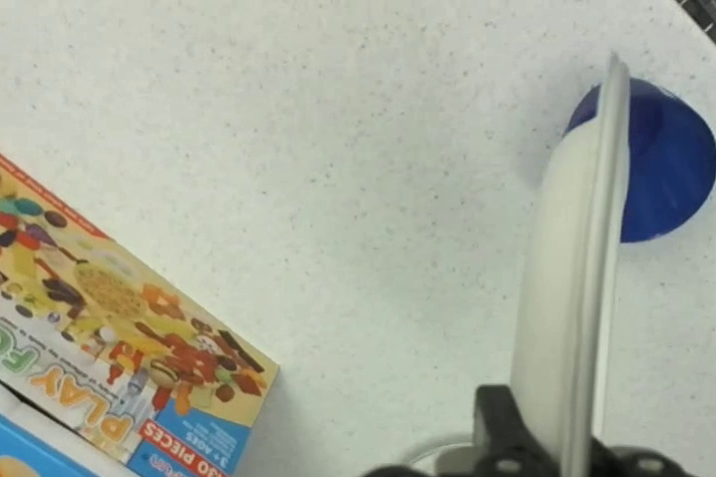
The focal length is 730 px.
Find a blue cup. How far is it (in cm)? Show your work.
Pixel: (669, 132)
Endpoints: (668, 232), (676, 97)
Size in pixels = sqrt((676 - 668)^2 + (232 - 97)^2) = 135 px
Real size ≈ 6.8 cm
Distance = focal length * real size / size in pixels = 730 * 6.8 / 135 = 36.8 cm
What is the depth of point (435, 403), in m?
0.58
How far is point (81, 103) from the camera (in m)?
0.48
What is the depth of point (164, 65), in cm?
45.5
